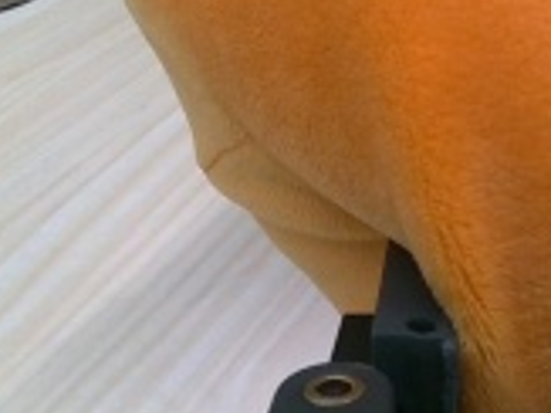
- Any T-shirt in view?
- Nope
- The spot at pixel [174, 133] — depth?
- 26.6 cm
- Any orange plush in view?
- Yep
